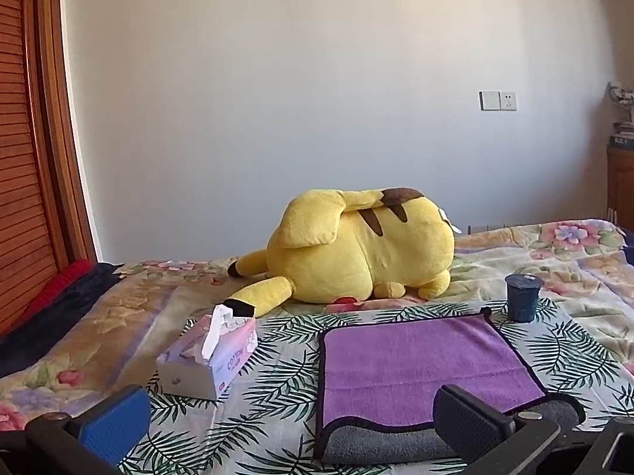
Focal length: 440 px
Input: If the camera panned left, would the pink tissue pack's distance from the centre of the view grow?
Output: no
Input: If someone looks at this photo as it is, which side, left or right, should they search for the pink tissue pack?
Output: left
